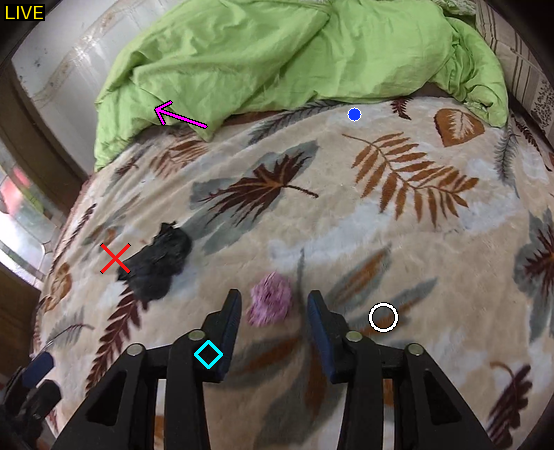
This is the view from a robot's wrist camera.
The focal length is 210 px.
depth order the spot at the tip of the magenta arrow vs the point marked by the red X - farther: spot at the tip of the magenta arrow
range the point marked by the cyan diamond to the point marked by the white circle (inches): 4.5
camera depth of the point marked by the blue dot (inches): 10.3
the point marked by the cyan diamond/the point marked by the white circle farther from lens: point marked by the white circle
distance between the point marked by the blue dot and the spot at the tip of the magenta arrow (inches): 13.0
